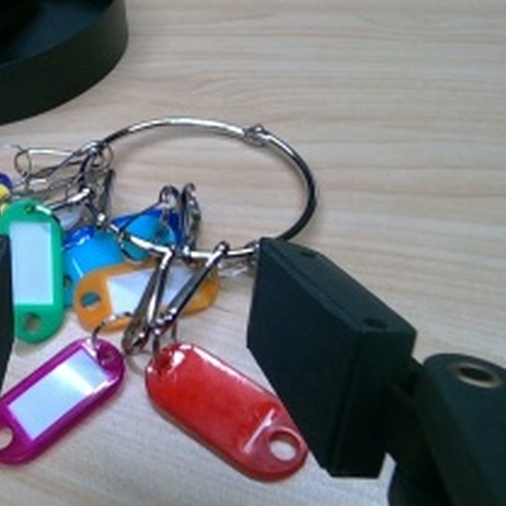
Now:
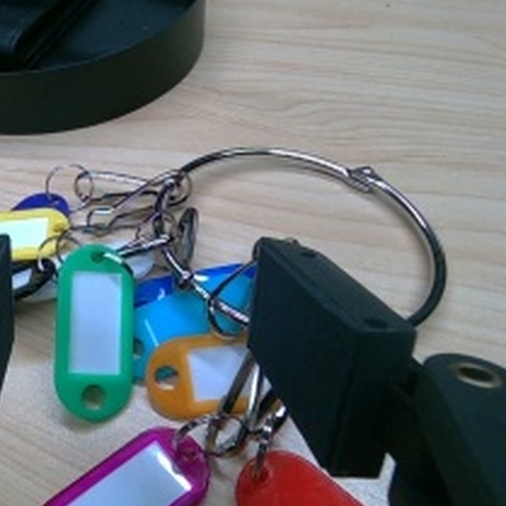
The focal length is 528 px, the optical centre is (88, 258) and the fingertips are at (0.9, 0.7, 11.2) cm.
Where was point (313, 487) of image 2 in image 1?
[204, 366]
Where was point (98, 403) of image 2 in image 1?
[35, 328]
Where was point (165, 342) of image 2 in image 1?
[88, 274]
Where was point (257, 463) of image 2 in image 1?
[160, 354]
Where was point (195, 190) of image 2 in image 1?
[117, 158]
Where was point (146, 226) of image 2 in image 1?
[73, 187]
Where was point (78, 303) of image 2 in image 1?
[16, 250]
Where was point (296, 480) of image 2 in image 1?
[191, 363]
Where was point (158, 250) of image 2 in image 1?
[82, 205]
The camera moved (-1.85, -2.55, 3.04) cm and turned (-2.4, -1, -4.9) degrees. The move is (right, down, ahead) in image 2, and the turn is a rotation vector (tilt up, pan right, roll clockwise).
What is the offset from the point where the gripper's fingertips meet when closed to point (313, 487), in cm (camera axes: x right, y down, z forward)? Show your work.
Match in image 1: (204, 366)
Lens distortion: small
Corrected for the turn = (204, 366) rotated by (2.4, 1, 4.9) degrees = (204, 353)
Disparity in y = 353 - 487 = -134 px
Pixels from centre = 353 - 258 = 95 px
Depth = (focal length * move down - pixels from centre * move ahead) / disparity = (528 * (-2.55) - 95 * 3.04) / (-134) = (-1346.4 - 288.8) / (-134) = -1635.2 / (-134) = 12.2 cm
Right of the camera = (x - centre x) * depth / focal length = (313 - 88) * 12.2 / 528 = 5.2 cm
Down from the camera = (y - centre y) * depth / focal length = (487 - 258) * 12.2 / 528 = 5.3 cm
From the fingertips = (right, down, depth) - fingertips = (5.2, 5.3, 12.2) - (0.9, 0.7, 11.2) = (4.3, 4.6, 1.0) cm
Is that point where the fingertips would close? no
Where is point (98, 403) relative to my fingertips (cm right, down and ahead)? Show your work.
Match in image 1: (35, 328)
Lens distortion: small
Corrected for the turn = (35, 328) rotated by (2.4, 1, 4.9) degrees = (40, 301)
Disparity in y = 301 - 403 = -102 px
Pixels from centre = 301 - 258 = 43 px
Depth = (focal length * move down - pixels from centre * move ahead) / disparity = (528 * (-2.55) - 43 * 3.04) / (-102) = (-1346.4 - 130.72) / (-102) = -1477.12 / (-102) = 14.5 cm
Right of the camera = (x - centre x) * depth / focal length = (98 - 88) * 14.5 / 528 = 0.3 cm
Down from the camera = (y - centre y) * depth / focal length = (403 - 258) * 14.5 / 528 = 4.0 cm
From the fingertips = (right, down, depth) - fingertips = (0.3, 4.0, 14.5) - (0.9, 0.7, 11.2) = (-0.6, 3.3, 3.3) cm
Is that point where the fingertips would close? no
